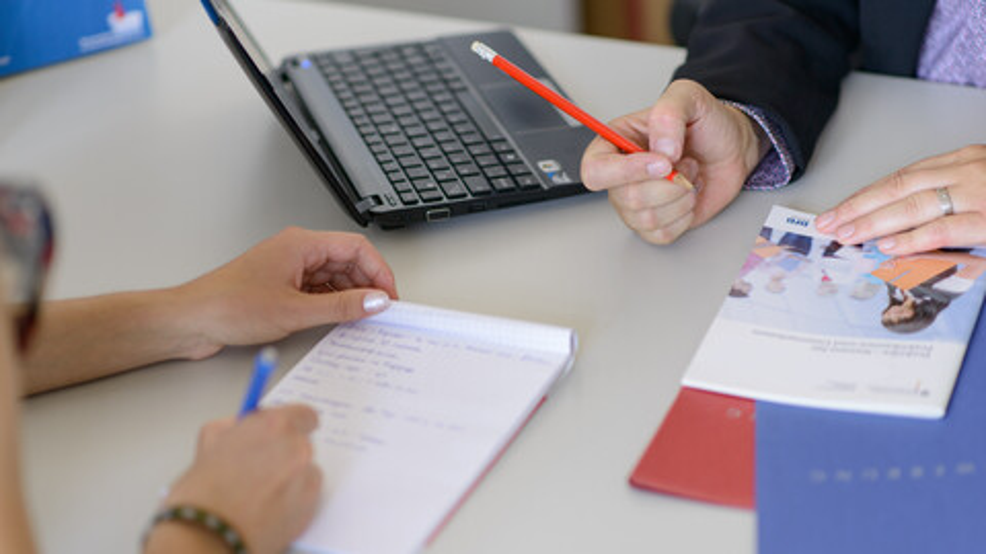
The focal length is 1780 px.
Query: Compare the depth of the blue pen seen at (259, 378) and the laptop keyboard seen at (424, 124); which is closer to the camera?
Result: blue pen
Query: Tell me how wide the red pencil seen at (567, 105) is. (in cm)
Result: 0.8
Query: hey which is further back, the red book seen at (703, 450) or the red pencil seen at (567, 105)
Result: red pencil
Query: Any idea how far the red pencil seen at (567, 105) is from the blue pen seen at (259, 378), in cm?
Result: 35.2
